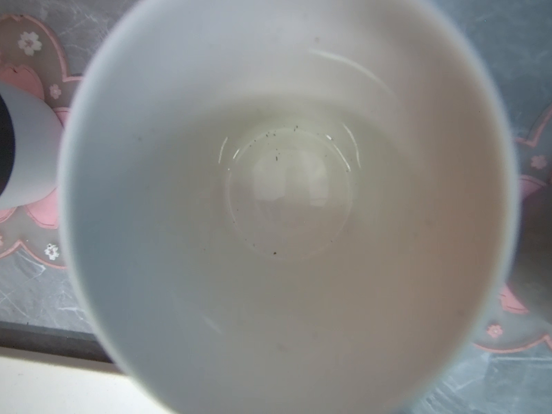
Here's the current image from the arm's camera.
(1) Guess how far the white-lined cup located at <289, 200> is from the lens. Use cm. Use a full sentence.
Solution: The distance between the lens and the white-lined cup located at <289, 200> is 13.1 cm.
(2) I want to know how far the spot at pixel <456, 21> is from the spot at pixel <67, 305>. Use cm. Use a full sentence.
Solution: The segment joining the spot at pixel <456, 21> and the spot at pixel <67, 305> has a length of 29.9 cm.
(3) Please identify which of the spot at pixel <275, 366> and the spot at pixel <40, 133> is nearest the camera. Use a full sentence.
Solution: For the spot at pixel <275, 366> versus the spot at pixel <40, 133>, closer to the camera is the spot at pixel <275, 366>.
(4) Estimate depth: the spot at pixel <456, 21>. Use cm. Answer in a sentence.
Solution: The distance between the camera and the spot at pixel <456, 21> comes out to 12.8 cm.
(5) If I'm looking through this camera, how far away is the spot at pixel <67, 305> in cm? Use a full sentence.
Solution: The spot at pixel <67, 305> has a depth from the camera of 16.6 cm.
(6) Is the spot at pixel <24, 217> more than 10 cm from where the picture was taken?
Solution: Yep
(7) From the camera, how far is the spot at pixel <520, 27> in cm? Use a full sentence.
Solution: Measured from the camera, the spot at pixel <520, 27> is 12.5 cm away.
(8) I'm checking: the spot at pixel <469, 351> further than 30 cm from the camera?
Solution: Nope
